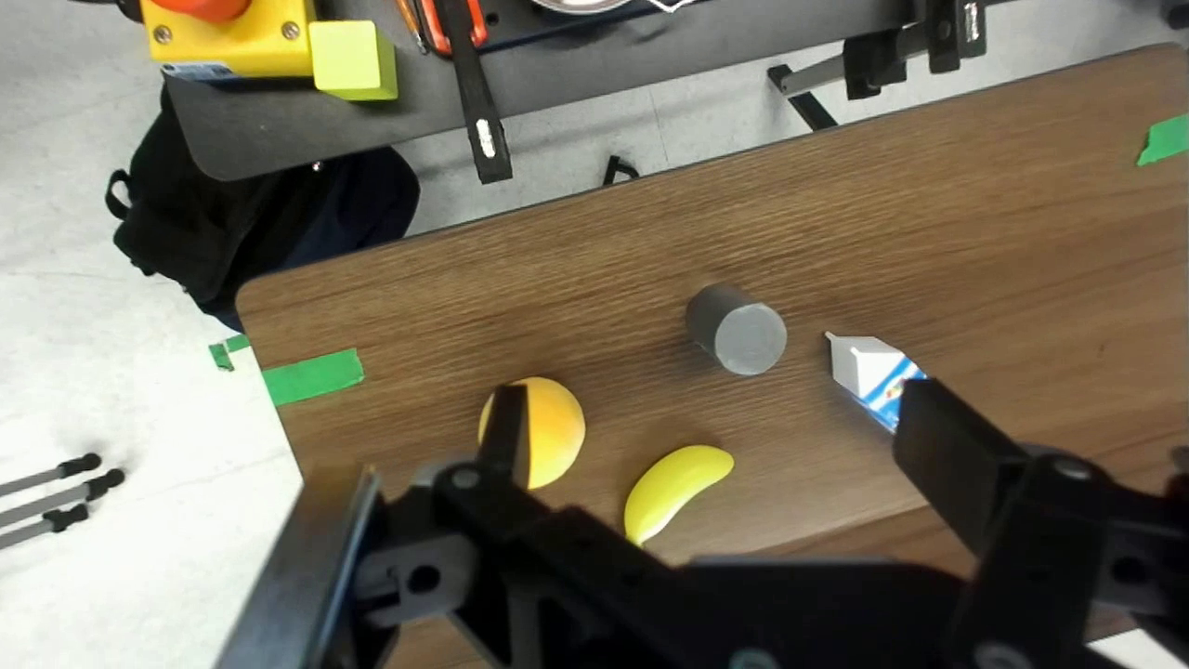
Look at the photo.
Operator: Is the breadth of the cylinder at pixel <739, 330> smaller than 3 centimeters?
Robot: no
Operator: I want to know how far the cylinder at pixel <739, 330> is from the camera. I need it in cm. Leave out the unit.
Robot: 39.7
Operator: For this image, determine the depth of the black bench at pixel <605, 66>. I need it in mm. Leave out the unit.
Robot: 397
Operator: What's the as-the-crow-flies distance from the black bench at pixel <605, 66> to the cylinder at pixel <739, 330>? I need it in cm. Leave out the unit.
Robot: 17.3
